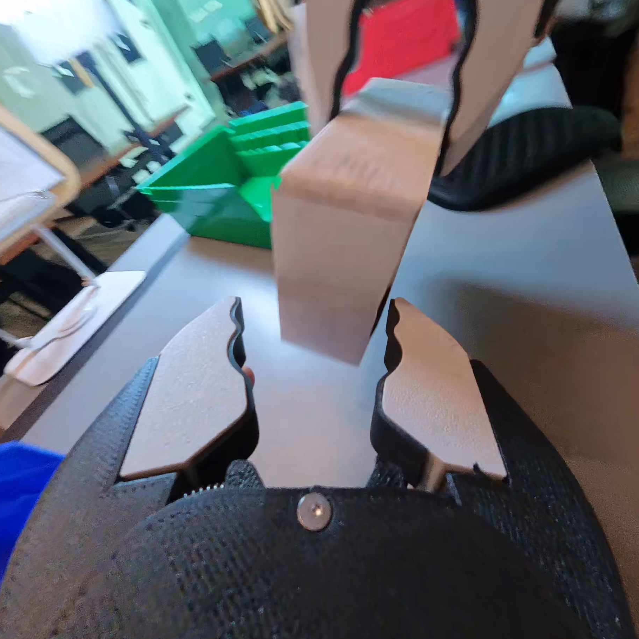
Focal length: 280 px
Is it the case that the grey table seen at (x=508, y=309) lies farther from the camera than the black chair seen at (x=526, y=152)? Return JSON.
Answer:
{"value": false}
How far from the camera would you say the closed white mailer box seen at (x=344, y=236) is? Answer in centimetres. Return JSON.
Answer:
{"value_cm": 10.6}
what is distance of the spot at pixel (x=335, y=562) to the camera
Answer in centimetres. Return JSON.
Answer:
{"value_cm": 4.4}
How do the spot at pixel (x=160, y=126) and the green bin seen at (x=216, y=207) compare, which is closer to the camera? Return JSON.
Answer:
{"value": "green bin seen at (x=216, y=207)"}
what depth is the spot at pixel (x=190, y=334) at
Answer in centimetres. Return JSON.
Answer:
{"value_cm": 9.9}
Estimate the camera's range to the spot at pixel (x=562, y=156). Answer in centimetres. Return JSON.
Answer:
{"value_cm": 27.3}
